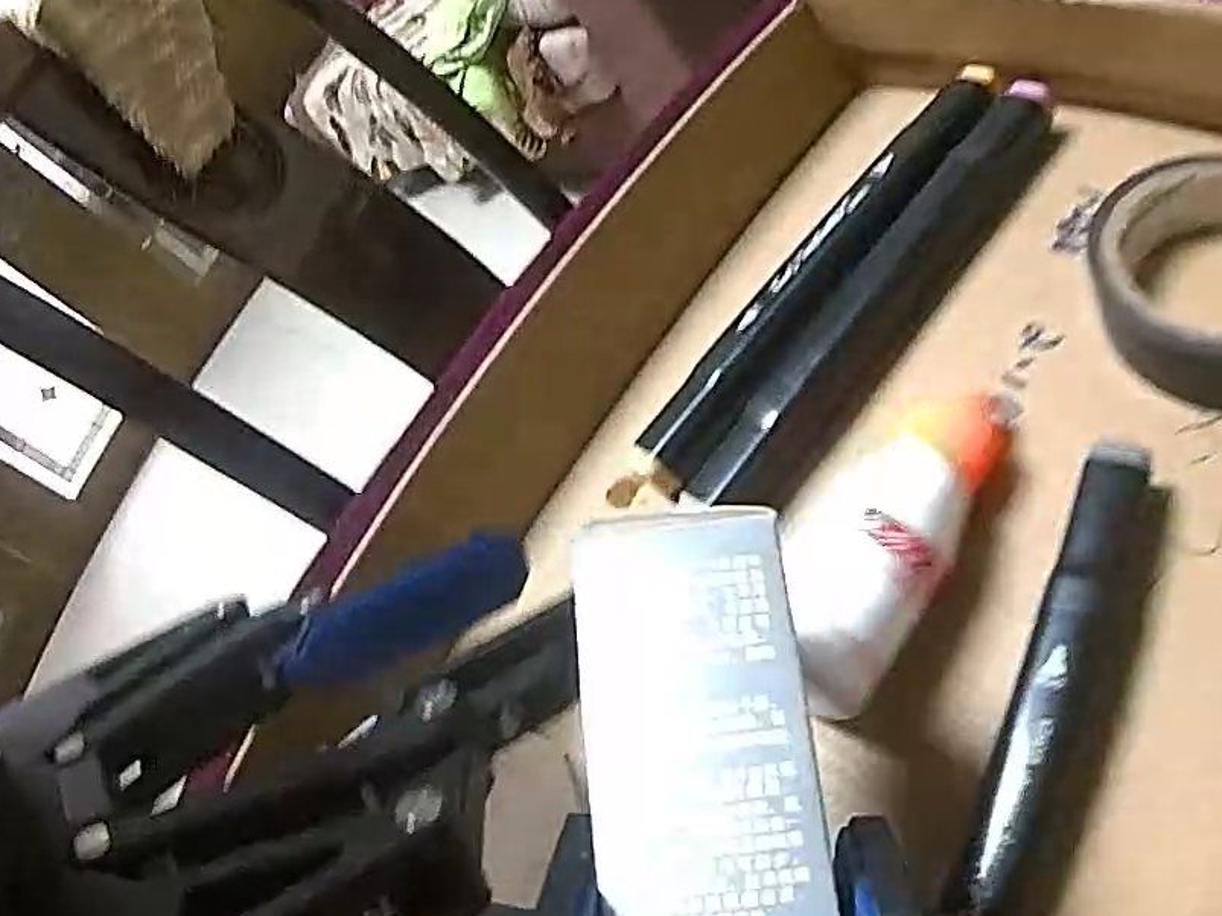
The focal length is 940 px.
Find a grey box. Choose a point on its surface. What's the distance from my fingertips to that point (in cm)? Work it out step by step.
Where the fingertips would meet: at (737, 852), depth ≈ 12.9 cm
Grey box: at (716, 819), depth ≈ 10.4 cm
Ahead = object depth − fingertip depth = 10.4 − 12.9 = -2.5 cm
Right of the fingertips ≈ -0.3 cm
Down from the fingertips ≈ -1.1 cm
Total distance = √(ahead² + right² + down²) = √((-2.5)² + (-0.3)² + (-1.1)²) = 2.7 cm
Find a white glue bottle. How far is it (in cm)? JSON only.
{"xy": [891, 560], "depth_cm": 16.0}
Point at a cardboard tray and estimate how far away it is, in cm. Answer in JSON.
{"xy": [1164, 28], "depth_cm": 17.6}
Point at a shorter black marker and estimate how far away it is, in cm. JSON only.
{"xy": [1066, 682], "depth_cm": 14.8}
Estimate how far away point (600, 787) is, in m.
0.10
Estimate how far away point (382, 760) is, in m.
0.13
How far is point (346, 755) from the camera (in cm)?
13.2
